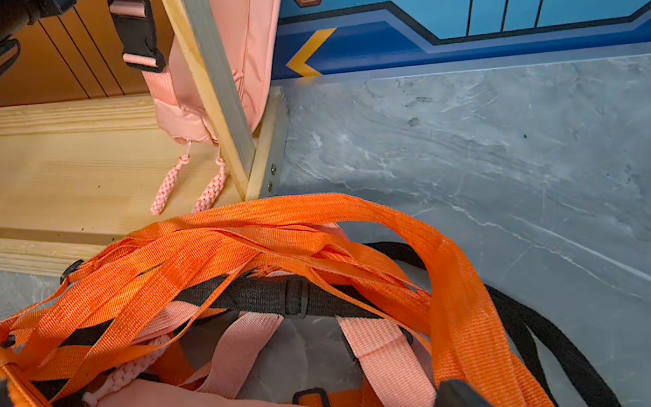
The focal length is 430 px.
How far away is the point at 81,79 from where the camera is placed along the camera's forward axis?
0.64 m

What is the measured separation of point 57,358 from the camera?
294 millimetres

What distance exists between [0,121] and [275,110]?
473 mm

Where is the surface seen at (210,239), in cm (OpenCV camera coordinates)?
(-9.5, 2.7, 34.1)

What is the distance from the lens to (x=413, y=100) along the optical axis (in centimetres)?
55.5

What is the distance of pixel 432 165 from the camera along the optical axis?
497 mm

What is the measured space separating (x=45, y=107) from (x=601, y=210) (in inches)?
26.89

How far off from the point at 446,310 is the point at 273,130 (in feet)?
0.93

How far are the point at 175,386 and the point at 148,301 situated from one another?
0.210 feet

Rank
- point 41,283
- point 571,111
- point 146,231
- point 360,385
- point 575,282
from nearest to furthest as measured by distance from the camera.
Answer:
point 146,231 < point 360,385 < point 575,282 < point 41,283 < point 571,111

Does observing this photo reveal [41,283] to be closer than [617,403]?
No

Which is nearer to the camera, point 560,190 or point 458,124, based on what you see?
point 560,190

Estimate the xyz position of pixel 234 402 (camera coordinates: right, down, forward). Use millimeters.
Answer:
(-67, 132, 312)

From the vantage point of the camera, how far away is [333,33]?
581mm

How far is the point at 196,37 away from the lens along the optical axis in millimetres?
311

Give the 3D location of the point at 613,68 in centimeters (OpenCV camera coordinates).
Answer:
(30.3, -14.1, 54.4)

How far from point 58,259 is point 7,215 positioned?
180mm

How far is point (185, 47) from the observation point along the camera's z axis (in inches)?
12.41

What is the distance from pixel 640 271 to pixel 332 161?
0.27 meters

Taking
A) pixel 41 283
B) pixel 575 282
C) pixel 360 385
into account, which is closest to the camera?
pixel 360 385

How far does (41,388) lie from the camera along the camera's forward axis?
0.28m

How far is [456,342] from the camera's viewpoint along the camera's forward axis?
0.25 meters

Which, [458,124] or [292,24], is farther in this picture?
[292,24]
